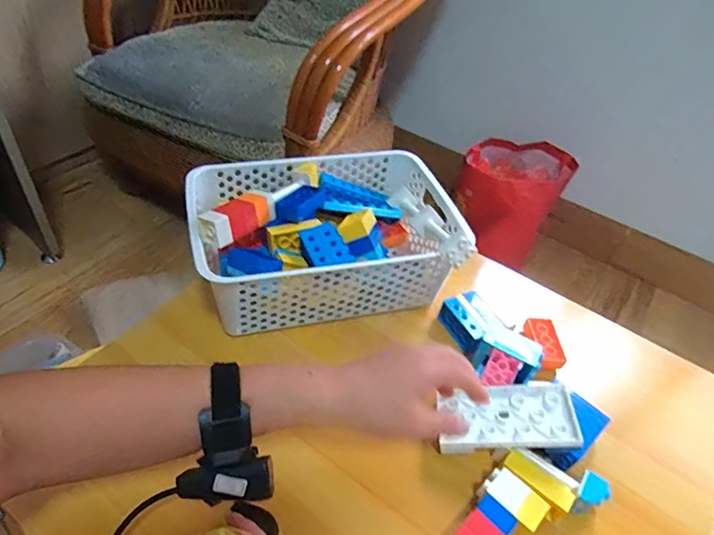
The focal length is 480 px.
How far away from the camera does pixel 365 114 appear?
4.305 ft

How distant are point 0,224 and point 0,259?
99 mm

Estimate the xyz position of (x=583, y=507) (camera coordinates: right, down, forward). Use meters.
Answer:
(0.208, 0.221, 0.459)

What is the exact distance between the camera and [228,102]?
1.085 meters

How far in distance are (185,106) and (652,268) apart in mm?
1364

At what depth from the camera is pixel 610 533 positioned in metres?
0.485

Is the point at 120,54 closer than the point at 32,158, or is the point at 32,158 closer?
the point at 120,54

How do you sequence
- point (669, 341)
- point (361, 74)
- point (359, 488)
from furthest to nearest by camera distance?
point (669, 341), point (361, 74), point (359, 488)

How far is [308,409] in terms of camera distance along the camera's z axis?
1.210ft

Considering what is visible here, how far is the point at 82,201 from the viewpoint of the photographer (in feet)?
4.635

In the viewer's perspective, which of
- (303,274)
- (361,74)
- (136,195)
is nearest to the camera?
(303,274)

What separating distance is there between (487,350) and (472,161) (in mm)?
917

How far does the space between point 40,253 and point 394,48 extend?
1139 mm

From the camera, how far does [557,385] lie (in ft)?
1.669

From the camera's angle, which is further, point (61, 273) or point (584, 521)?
point (61, 273)

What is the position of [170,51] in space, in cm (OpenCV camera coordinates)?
(-47.3, -54.8, 120.2)

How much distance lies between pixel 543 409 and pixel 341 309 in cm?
23.7

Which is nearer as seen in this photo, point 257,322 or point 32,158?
point 257,322

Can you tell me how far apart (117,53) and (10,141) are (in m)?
0.322

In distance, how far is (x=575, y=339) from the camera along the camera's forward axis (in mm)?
663

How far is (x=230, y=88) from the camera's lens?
1.117 m

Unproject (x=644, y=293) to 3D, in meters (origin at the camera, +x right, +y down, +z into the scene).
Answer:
(0.834, 0.076, 1.463)

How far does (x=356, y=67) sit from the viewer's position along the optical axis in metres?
1.144
